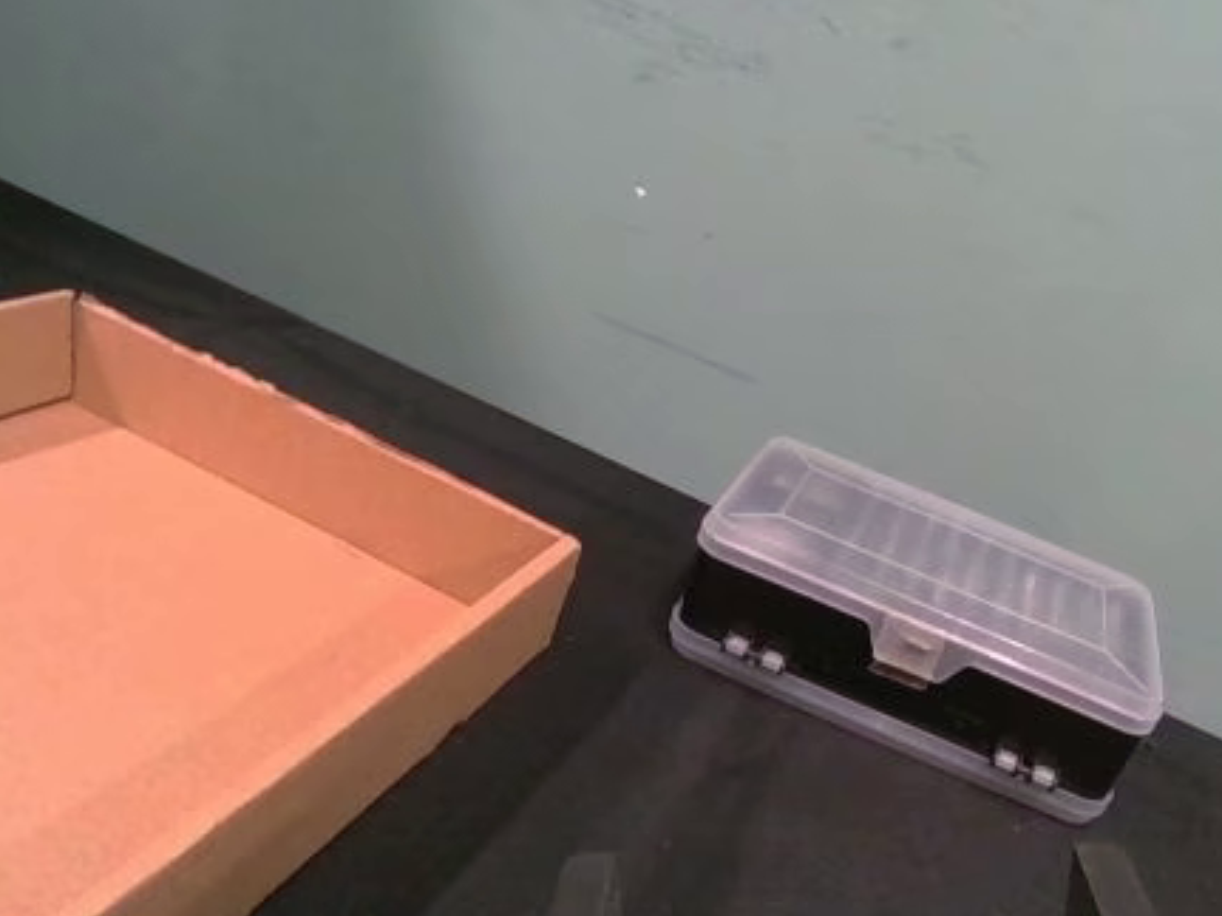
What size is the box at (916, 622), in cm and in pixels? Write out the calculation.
Actual span ~ 15.1 cm
Edges: (702, 532), (1154, 722)
Apparent span = sqrt((1154 - 702)**2 + (722 - 532)**2) = 490 px
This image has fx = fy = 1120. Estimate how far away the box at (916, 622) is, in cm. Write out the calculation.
Distance = focal length * actual span / apparent span = 1120 * 15.1 / 490 = 34.5 cm
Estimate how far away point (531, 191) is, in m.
0.74
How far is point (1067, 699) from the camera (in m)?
0.34
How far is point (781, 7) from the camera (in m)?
0.65
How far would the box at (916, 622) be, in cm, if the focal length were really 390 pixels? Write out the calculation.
Distance = focal length * actual span / apparent span = 390 * 15.1 / 490 = 12.0 cm
